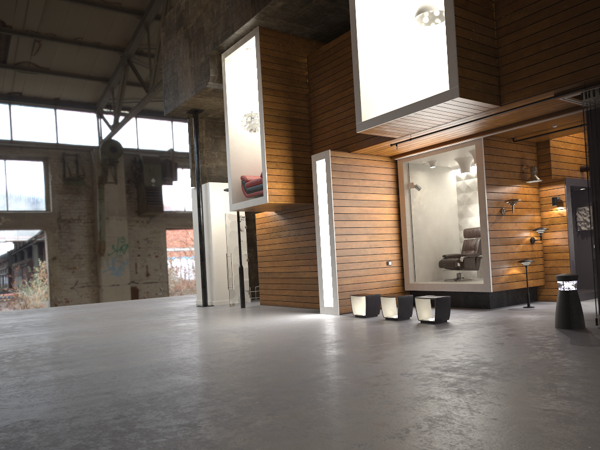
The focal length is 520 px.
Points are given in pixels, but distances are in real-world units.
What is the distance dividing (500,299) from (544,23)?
4689mm

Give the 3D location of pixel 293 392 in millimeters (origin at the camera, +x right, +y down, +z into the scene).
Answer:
(-54, 1135, 4168)

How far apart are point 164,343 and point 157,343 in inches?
4.9

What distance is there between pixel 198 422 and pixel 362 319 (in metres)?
5.59

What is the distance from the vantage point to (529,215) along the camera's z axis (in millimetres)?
9806

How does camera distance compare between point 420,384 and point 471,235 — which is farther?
point 471,235

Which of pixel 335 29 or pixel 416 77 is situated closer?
pixel 416 77

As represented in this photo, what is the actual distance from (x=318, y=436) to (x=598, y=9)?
614 centimetres

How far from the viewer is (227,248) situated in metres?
12.8

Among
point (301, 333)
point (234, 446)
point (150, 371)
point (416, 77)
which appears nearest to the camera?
point (234, 446)

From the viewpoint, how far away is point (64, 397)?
441 centimetres

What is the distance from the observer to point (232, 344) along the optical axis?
6.84 meters

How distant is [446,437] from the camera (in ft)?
9.72

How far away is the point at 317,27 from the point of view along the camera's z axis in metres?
10.5

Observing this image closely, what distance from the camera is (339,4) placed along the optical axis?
964 cm

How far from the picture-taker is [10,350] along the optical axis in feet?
24.4

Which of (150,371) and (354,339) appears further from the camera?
(354,339)

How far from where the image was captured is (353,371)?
15.8 ft

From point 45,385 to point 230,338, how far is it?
9.35ft

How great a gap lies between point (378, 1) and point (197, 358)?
6489 millimetres

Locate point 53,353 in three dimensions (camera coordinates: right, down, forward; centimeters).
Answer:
(-329, 136, 693)

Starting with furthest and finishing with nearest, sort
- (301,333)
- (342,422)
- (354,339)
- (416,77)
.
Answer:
1. (416,77)
2. (301,333)
3. (354,339)
4. (342,422)

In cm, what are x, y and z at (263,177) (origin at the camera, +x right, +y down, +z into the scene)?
(-73, -145, 1033)
